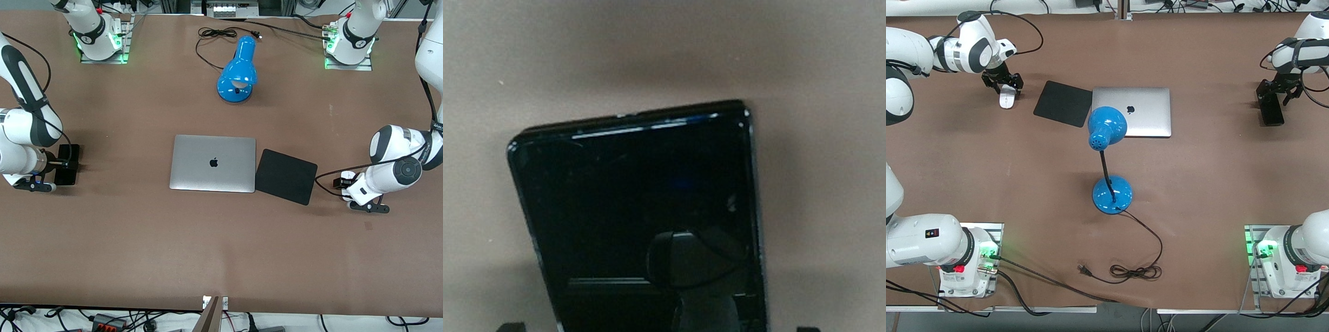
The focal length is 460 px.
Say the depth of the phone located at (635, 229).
14.2 centimetres

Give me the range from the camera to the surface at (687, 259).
14.5 centimetres

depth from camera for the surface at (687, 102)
13.7 centimetres

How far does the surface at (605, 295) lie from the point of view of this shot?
15.2 centimetres

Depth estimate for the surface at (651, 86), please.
13.5 centimetres

